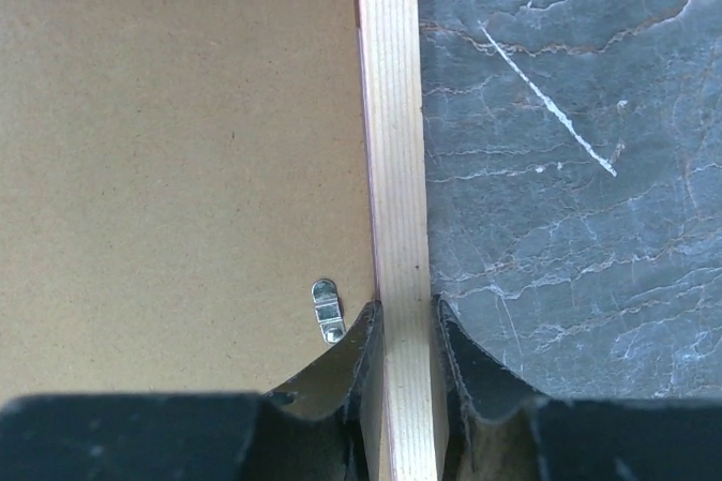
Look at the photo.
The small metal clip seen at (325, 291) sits 2.8 centimeters from the gripper's fingertips.
